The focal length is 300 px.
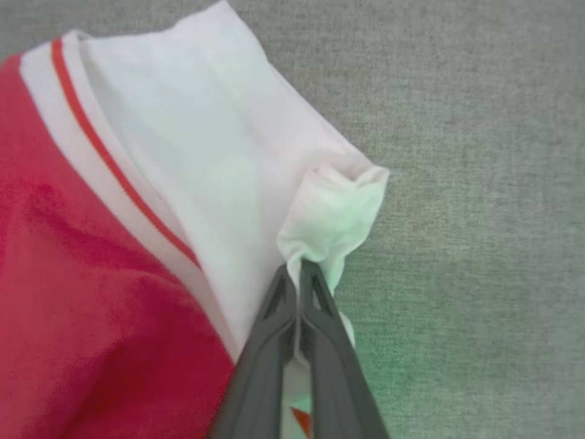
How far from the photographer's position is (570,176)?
107 mm

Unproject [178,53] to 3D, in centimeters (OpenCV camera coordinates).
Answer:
(-3.8, -5.5, 10.0)

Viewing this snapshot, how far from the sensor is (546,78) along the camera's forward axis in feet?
0.364

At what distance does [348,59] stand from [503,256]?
8.8cm

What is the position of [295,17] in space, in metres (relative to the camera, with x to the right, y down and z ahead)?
(0.001, -0.074, 0.109)

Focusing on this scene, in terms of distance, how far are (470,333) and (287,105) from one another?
0.098 m

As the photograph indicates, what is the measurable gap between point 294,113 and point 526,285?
99 millimetres

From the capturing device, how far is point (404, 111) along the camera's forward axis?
0.107m

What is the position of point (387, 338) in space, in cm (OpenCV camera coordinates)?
(3.1, 3.9, 10.1)

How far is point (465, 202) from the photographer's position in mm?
105

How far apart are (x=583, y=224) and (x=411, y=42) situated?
90 mm

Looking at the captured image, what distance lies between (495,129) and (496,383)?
0.088 meters

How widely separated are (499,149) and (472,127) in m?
0.012

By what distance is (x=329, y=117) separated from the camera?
10.6 centimetres

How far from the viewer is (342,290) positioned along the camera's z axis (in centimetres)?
10.2

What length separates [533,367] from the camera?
102mm

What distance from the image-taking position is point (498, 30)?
4.42 inches

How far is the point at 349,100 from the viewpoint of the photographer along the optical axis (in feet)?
0.350
